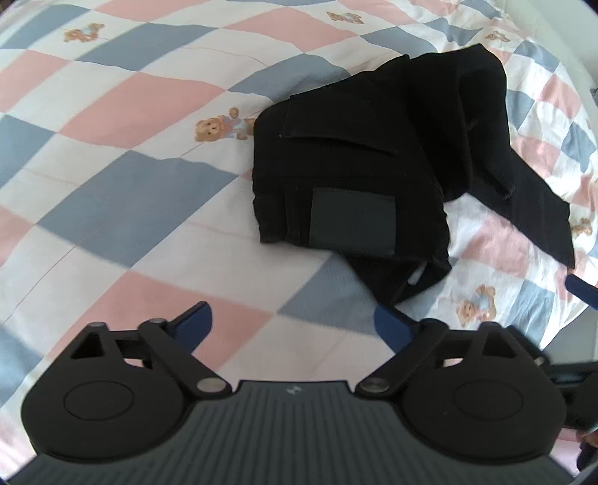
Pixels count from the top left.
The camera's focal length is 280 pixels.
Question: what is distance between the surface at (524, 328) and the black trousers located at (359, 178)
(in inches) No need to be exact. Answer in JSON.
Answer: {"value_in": 13}

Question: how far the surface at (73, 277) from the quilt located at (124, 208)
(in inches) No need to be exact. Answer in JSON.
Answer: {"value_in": 3}

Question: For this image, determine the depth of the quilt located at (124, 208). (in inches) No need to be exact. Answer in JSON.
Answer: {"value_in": 9}

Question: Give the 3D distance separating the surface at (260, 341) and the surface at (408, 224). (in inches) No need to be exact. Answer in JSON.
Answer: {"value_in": 7}

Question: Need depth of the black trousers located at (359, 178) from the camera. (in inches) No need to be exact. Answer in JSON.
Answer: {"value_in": 10}

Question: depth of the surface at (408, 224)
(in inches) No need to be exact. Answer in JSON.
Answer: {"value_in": 9}

